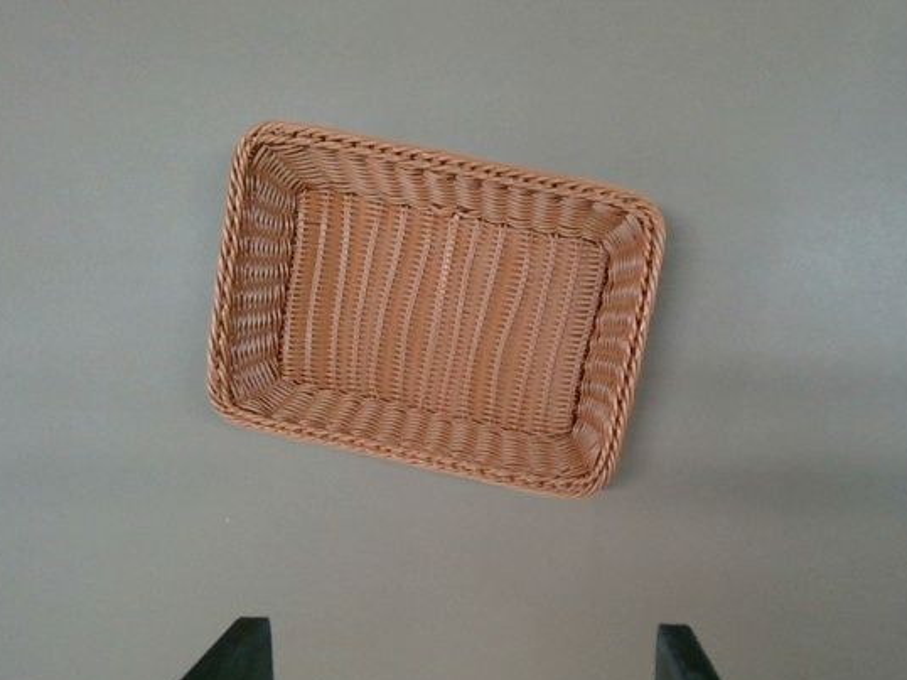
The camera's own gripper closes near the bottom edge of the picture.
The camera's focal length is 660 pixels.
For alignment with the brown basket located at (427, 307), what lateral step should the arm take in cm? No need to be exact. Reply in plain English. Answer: Looks like 6 cm left.
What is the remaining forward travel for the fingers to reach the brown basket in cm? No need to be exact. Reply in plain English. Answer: 42 cm in the pointing direction.
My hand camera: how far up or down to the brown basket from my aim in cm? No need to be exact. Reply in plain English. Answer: 12 cm up in the wrist view.
